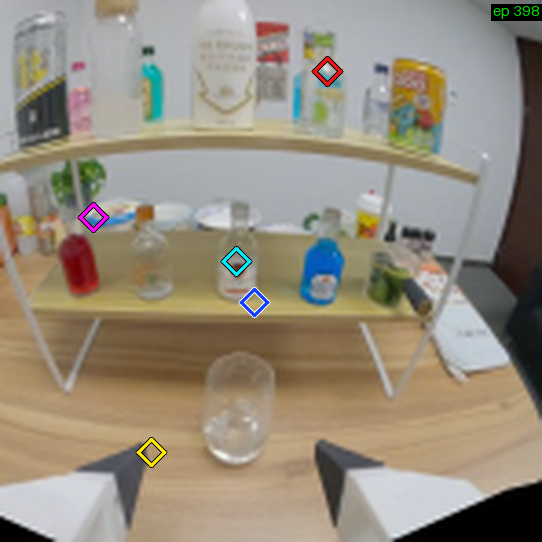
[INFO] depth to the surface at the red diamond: 8.9 inches
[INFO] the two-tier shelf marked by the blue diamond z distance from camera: 13.0 inches
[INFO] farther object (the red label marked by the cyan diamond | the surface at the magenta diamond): the surface at the magenta diamond
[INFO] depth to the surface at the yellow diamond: 12.5 inches
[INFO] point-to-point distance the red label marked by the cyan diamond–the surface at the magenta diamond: 19.9 inches
